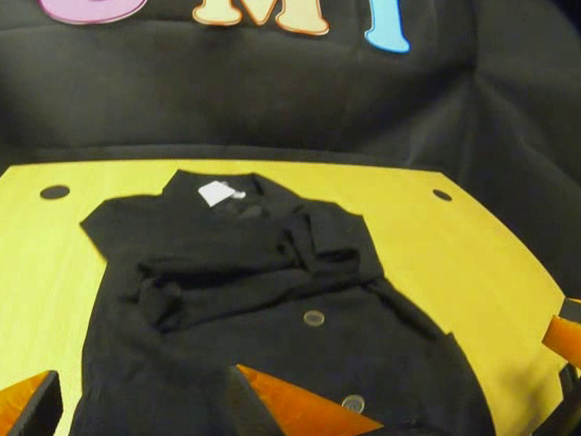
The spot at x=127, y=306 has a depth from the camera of 10.4 inches.
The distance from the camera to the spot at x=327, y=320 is 12.6 inches.
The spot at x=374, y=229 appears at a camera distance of 21.3 inches.
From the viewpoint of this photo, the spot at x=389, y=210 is 24.4 inches away.
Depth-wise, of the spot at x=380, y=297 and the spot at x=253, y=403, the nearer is the spot at x=253, y=403.
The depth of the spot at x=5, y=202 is 15.0 inches.
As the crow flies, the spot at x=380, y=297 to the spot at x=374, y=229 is 7.7 inches.
